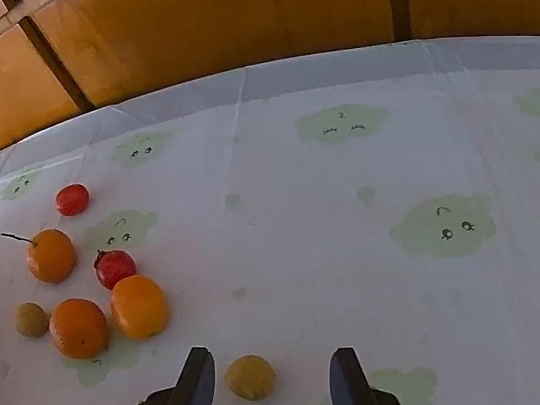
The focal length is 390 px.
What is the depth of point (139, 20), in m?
0.337
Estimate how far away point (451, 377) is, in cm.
17.5
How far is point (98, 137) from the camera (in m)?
0.368
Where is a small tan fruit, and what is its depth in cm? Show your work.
Location: (250, 376)
Edge pixels: (228, 366), (275, 389)
Size in pixels = √((275 - 228)² + (389 - 366)²) = 52 px
Real size ≈ 2.6 cm
Depth = focal length · real size / size in pixels = 390 · 2.6 / 52 = 19.5 cm
